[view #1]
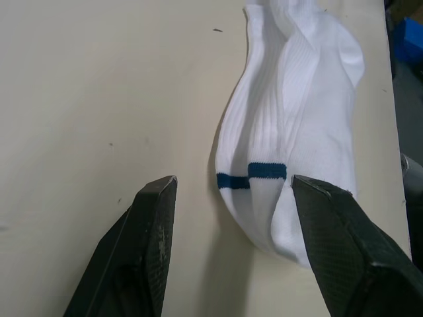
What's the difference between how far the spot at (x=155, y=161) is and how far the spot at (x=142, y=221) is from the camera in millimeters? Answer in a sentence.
The range offset of the spot at (x=155, y=161) beyond the spot at (x=142, y=221) is 66 millimeters.

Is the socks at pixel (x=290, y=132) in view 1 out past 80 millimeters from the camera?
yes

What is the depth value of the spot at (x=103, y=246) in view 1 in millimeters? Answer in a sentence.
The distance between the lens and the spot at (x=103, y=246) in view 1 is 63 millimeters.

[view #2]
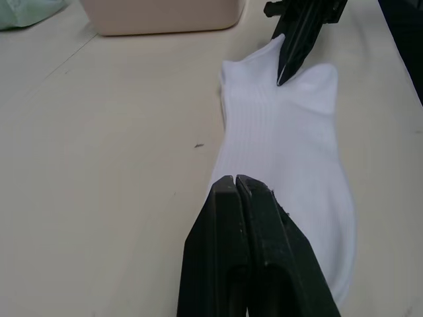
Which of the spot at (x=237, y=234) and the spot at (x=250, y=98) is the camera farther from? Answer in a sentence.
From the camera's viewpoint, the farther of the spot at (x=237, y=234) and the spot at (x=250, y=98) is the spot at (x=250, y=98).

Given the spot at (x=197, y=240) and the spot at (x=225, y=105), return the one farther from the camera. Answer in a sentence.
Measured from the camera, the farther of the spot at (x=197, y=240) and the spot at (x=225, y=105) is the spot at (x=225, y=105).

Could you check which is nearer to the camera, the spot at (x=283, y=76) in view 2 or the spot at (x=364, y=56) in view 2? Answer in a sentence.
Between the spot at (x=283, y=76) in view 2 and the spot at (x=364, y=56) in view 2, the lens is nearest to the spot at (x=283, y=76) in view 2.

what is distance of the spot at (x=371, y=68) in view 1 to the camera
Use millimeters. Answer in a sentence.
The distance from the camera to the spot at (x=371, y=68) in view 1 is 239 millimeters.

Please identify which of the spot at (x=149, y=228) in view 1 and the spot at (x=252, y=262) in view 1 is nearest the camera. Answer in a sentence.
The spot at (x=149, y=228) in view 1 and the spot at (x=252, y=262) in view 1 differ in depth, and the closer of them is the spot at (x=149, y=228) in view 1.

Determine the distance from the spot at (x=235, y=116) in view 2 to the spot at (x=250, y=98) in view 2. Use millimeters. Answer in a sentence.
From the spot at (x=235, y=116) in view 2 to the spot at (x=250, y=98) in view 2 it is 22 millimeters.

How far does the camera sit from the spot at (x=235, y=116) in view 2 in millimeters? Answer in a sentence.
The depth of the spot at (x=235, y=116) in view 2 is 200 millimeters.

